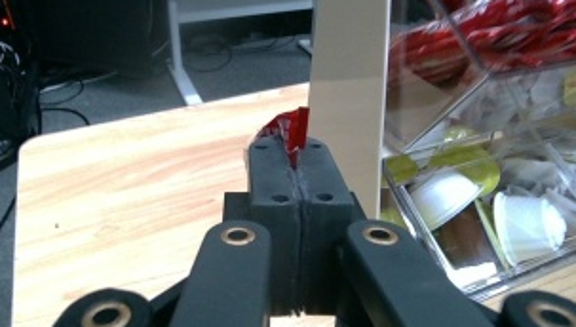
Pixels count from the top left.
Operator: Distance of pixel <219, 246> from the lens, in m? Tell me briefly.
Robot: Looks like 0.069 m.
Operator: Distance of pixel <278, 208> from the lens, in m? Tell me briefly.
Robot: Looks like 0.082 m.
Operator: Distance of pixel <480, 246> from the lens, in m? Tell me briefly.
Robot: Looks like 0.276 m.
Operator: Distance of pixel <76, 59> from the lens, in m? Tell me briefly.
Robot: Looks like 1.709 m.
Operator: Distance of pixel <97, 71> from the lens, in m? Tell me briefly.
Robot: Looks like 1.852 m.
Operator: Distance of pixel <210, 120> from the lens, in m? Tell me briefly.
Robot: Looks like 0.504 m.
